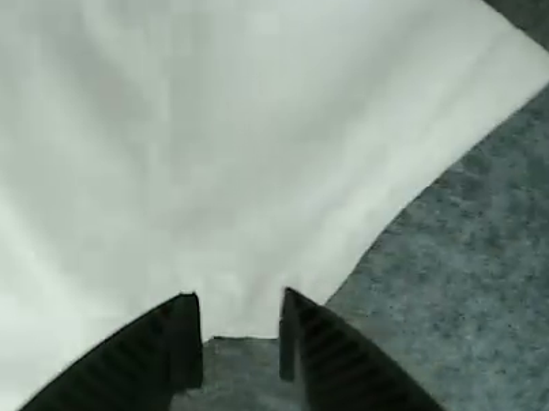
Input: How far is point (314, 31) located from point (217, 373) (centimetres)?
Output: 11.9 centimetres
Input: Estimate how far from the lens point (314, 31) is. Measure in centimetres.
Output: 17.8 centimetres
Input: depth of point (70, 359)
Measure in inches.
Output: 8.3 inches
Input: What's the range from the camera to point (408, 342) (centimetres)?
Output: 21.4 centimetres
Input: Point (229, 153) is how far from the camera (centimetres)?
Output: 18.9 centimetres
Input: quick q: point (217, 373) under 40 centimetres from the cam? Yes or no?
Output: Yes
